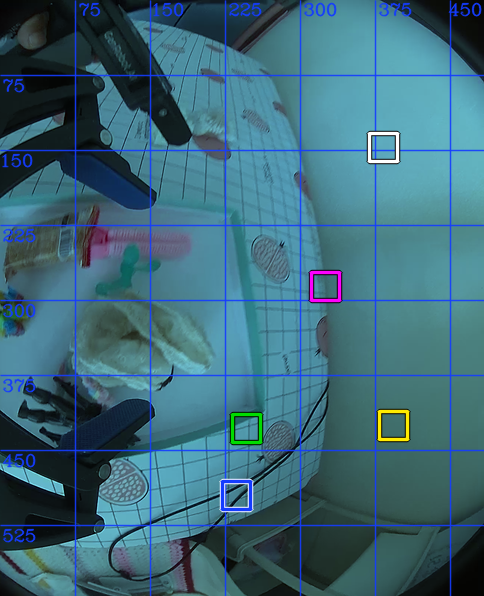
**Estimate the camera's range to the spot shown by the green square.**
~24.9 cm

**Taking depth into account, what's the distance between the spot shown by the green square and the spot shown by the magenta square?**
~30.9 cm

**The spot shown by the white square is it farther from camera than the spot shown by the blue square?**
Yes

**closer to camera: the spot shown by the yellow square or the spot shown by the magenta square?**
The spot shown by the yellow square

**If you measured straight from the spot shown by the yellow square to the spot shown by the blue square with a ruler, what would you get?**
~27.6 cm

